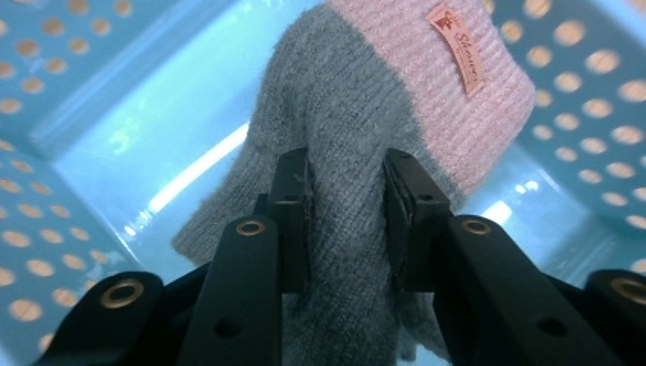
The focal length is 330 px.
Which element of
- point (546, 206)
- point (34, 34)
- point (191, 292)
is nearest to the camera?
point (191, 292)

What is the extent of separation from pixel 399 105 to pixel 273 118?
0.043m

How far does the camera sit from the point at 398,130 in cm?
10.9

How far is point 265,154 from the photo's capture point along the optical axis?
122 millimetres

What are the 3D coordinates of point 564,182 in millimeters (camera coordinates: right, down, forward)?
(131, -1, 179)

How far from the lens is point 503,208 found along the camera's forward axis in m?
0.180

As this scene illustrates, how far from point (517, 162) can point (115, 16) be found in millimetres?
233

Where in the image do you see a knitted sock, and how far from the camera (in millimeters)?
(335,153), 97 millimeters

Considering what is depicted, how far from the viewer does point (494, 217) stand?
18.0 centimetres

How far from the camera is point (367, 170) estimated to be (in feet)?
0.317

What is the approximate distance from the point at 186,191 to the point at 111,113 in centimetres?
6.3

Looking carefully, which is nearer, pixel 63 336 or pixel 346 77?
pixel 63 336

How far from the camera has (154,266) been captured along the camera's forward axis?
0.176 m

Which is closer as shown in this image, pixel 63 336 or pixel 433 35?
pixel 63 336

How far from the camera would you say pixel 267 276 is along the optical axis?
2.36 inches

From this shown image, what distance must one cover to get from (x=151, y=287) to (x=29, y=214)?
0.451 feet

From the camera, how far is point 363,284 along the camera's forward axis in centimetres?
9.3

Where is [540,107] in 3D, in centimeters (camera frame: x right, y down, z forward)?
(10.5, -3.7, 16.0)
